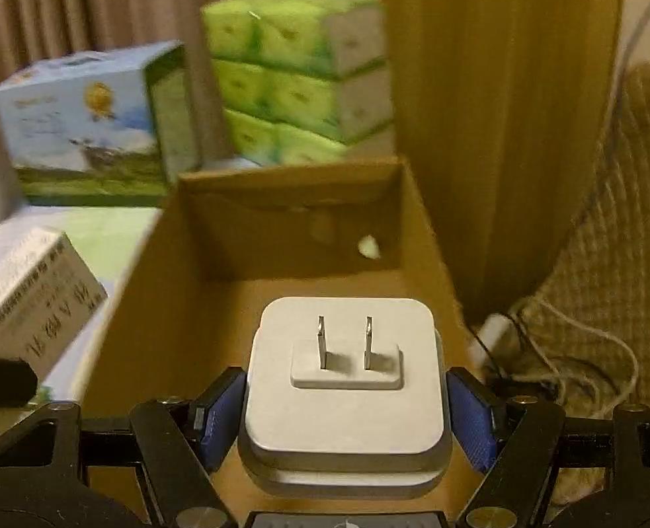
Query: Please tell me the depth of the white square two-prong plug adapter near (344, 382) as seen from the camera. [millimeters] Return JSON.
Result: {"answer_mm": 118}
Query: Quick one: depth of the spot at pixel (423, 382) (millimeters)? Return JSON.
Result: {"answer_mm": 119}
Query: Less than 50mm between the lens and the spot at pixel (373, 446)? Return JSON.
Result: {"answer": false}
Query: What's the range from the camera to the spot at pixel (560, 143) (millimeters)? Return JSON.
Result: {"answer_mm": 782}
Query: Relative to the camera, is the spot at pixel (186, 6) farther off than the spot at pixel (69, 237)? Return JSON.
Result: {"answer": true}
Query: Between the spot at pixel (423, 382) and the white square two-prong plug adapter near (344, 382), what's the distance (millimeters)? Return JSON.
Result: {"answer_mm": 20}
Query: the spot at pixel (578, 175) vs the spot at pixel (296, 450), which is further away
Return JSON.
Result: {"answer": "spot at pixel (578, 175)"}
